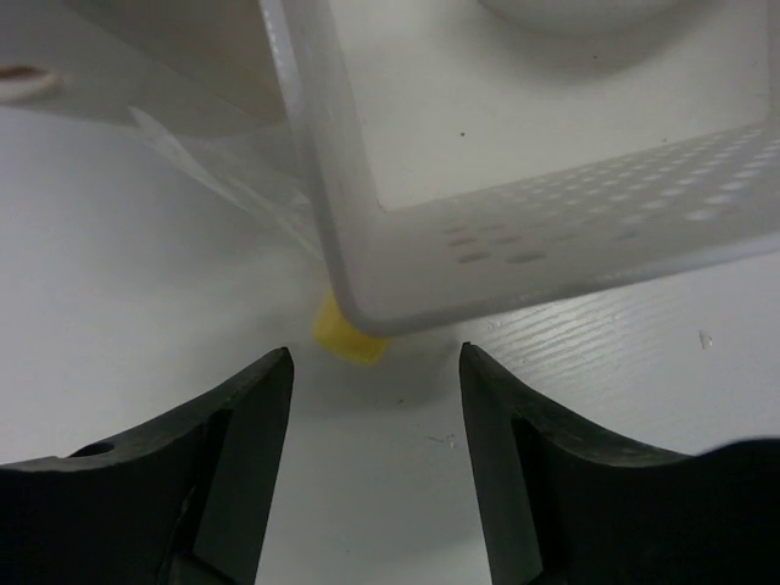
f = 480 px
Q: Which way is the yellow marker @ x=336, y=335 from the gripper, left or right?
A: Left
